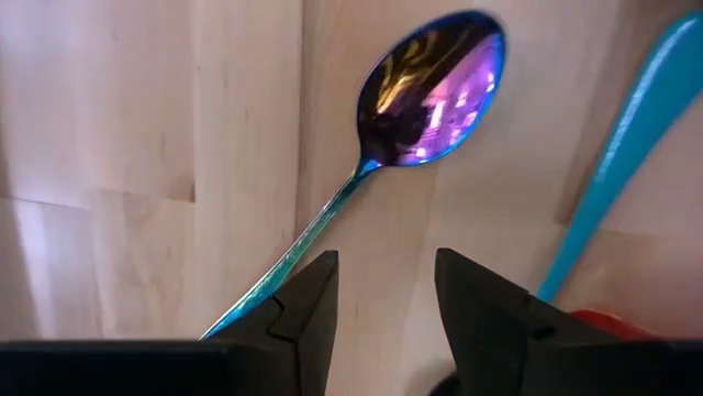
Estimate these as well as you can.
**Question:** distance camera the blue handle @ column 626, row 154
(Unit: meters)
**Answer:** 0.112

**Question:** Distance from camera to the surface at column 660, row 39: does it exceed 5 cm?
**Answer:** Yes

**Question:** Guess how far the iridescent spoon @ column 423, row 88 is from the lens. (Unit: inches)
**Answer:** 4.1

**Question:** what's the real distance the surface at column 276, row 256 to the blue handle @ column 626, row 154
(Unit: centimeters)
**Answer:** 12.4

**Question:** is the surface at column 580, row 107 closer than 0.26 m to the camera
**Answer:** Yes

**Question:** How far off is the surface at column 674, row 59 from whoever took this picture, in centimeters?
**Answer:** 10.3

